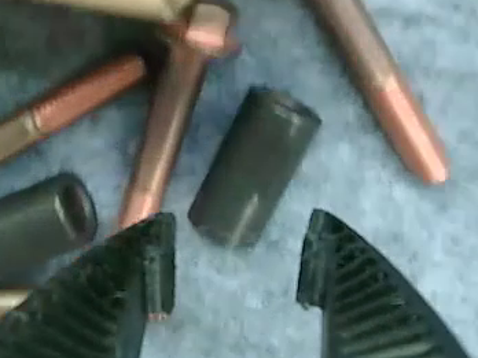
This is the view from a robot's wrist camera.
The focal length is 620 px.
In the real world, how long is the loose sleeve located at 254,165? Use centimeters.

3.9 centimeters

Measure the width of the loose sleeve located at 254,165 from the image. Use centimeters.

1.7 centimeters

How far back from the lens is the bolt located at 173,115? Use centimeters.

13.5 centimeters

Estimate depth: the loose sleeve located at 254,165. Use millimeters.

137 millimeters

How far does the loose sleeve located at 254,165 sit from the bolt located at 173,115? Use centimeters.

2.1 centimeters

